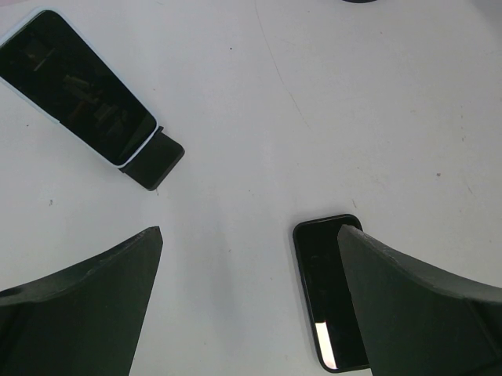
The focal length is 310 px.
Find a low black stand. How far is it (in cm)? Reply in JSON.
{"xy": [150, 166], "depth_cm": 38.5}
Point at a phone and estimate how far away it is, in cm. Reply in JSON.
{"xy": [49, 64], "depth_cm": 25.9}
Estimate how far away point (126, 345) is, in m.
0.11
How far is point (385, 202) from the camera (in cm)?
35.1
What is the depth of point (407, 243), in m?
0.33
